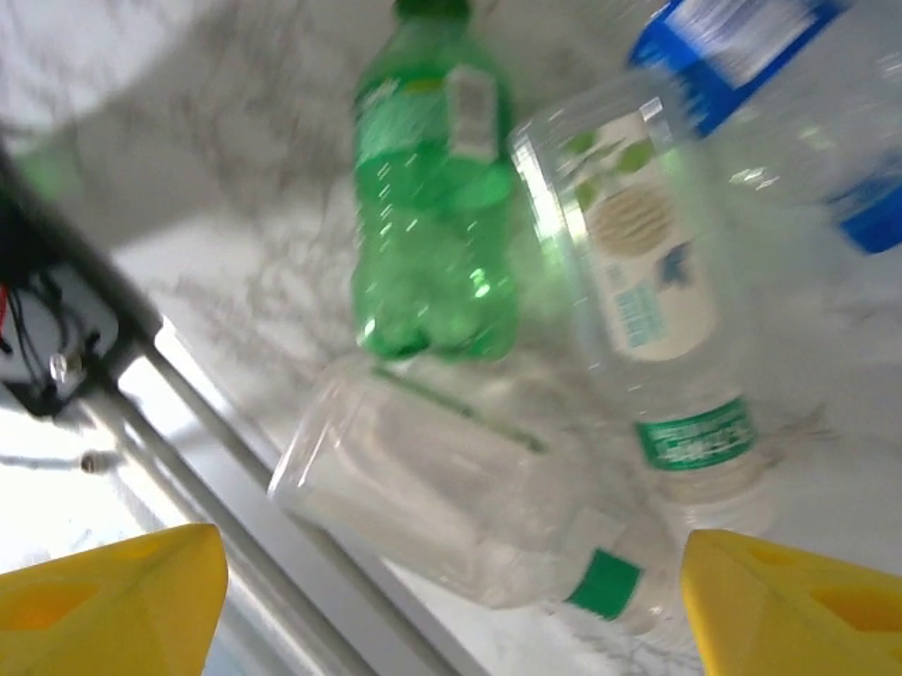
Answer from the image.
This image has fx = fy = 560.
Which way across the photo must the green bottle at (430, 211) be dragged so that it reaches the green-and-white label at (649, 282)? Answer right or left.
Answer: right
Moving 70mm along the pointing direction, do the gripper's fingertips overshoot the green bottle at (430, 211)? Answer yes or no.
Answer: No
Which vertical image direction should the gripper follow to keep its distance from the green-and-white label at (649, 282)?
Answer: down
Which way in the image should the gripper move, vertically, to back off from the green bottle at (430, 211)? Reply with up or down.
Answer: down
